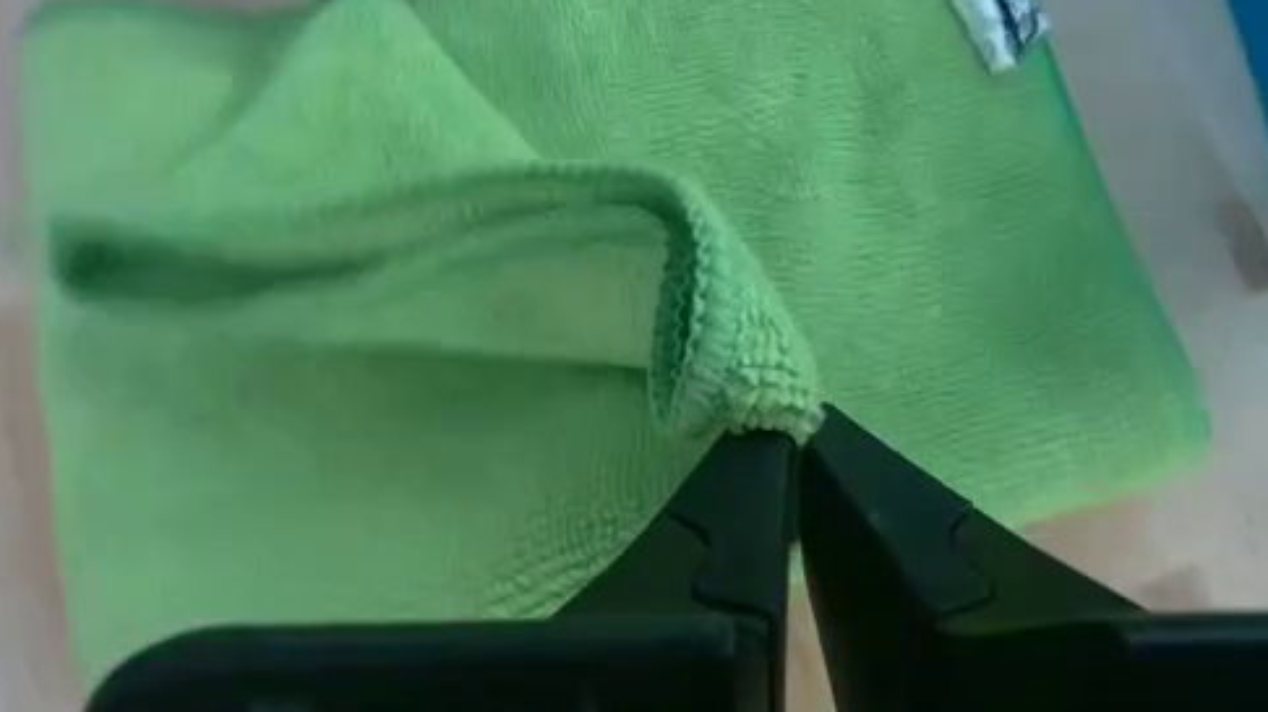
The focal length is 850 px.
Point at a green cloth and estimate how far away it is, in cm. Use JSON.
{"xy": [463, 207], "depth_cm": 16.6}
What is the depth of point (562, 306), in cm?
17.0
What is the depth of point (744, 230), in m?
0.178
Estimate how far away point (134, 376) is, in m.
0.173
